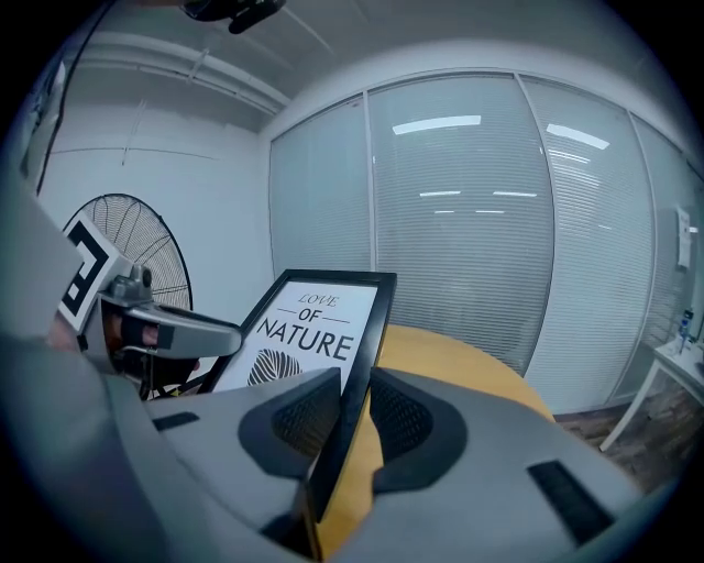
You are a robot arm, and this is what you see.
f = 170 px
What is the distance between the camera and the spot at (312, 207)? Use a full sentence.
Judging by eye, the spot at (312, 207) is 1265 mm from the camera.
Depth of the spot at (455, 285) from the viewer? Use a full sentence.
From the lens, the spot at (455, 285) is about 898 mm away.
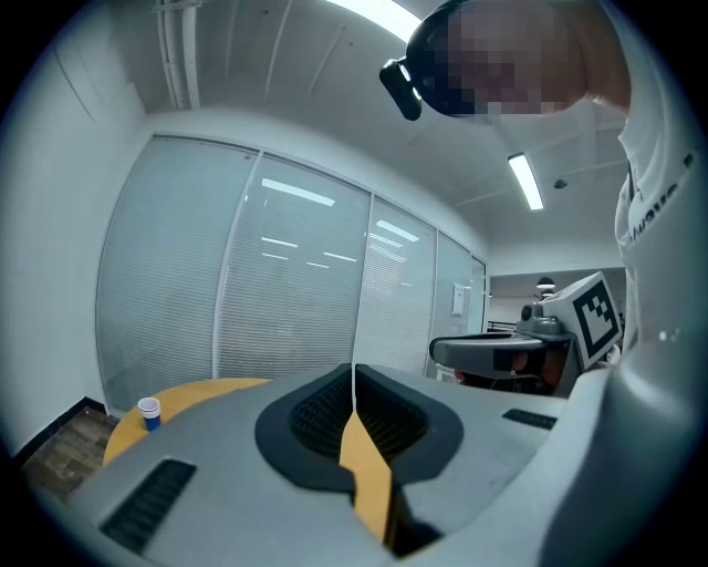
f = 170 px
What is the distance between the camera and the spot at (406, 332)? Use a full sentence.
Judging by eye, the spot at (406, 332) is 1766 mm from the camera.
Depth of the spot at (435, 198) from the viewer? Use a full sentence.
From the lens, the spot at (435, 198) is about 2227 mm away.
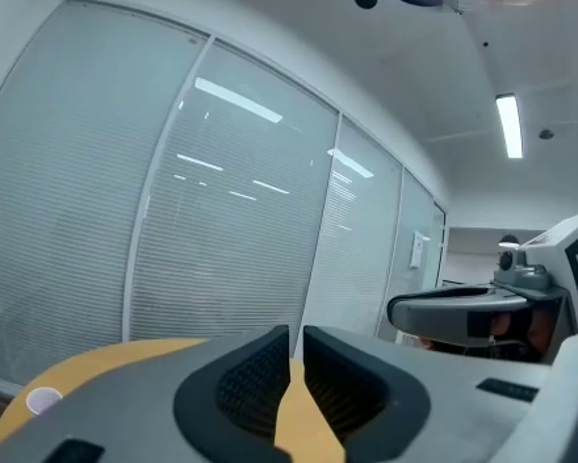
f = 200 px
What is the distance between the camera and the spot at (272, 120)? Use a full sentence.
Judging by eye, the spot at (272, 120) is 1201 mm from the camera.
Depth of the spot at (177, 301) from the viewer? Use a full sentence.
From the lens, the spot at (177, 301) is about 956 mm away.
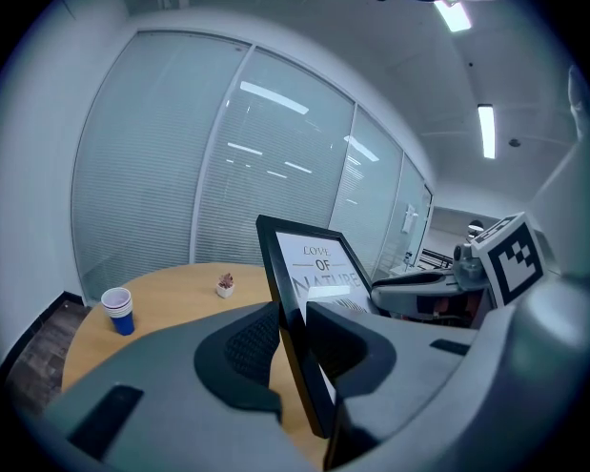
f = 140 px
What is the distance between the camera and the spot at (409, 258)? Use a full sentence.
Judging by eye, the spot at (409, 258) is 1347 mm from the camera.
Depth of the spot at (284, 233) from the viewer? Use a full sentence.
From the lens, the spot at (284, 233) is about 148 mm away.
